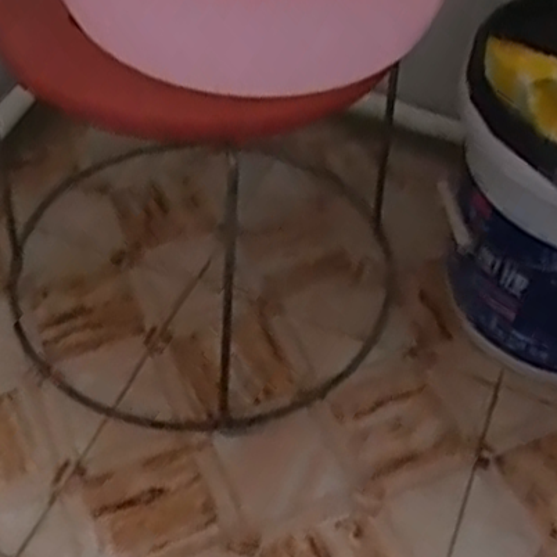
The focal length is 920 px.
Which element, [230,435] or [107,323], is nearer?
[230,435]

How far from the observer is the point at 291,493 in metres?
0.767

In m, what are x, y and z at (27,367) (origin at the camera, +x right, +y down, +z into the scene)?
(-0.217, 0.077, 0.812)

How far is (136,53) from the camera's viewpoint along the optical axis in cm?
57.6

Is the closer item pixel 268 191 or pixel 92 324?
pixel 92 324

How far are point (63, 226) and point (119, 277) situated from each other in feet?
0.267

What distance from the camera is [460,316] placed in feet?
2.765

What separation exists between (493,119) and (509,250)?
0.375ft

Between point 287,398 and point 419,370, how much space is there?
118 mm

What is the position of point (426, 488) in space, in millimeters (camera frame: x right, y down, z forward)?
(122, 173, 773)

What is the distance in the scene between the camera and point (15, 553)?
2.291ft

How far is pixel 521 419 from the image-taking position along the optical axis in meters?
0.827

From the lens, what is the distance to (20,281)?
87.1 centimetres

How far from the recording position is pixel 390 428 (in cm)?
77.9

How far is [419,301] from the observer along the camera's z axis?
834 mm

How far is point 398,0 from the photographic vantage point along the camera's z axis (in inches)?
24.48

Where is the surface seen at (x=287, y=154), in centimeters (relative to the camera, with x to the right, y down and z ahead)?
(1.0, -13.0, 96.1)

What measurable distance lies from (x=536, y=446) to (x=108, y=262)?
423 mm

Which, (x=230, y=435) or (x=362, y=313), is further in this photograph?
(x=362, y=313)

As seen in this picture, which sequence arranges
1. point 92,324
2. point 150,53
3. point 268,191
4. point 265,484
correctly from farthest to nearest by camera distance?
point 268,191 > point 92,324 > point 265,484 > point 150,53

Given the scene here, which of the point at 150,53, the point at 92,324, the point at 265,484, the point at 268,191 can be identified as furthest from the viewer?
the point at 268,191

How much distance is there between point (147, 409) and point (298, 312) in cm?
17.3

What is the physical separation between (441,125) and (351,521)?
44.0 centimetres
